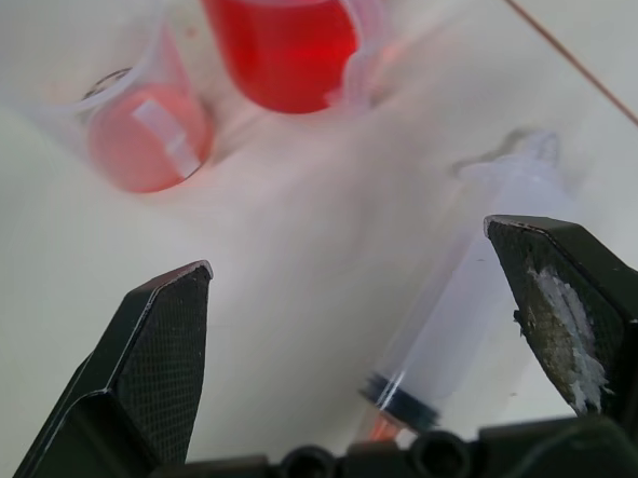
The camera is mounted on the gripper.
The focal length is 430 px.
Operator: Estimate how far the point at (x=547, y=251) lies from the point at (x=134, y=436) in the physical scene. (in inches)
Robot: That's roughly 2.9 inches.
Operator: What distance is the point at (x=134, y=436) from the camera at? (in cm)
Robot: 6.2 centimetres from the camera.
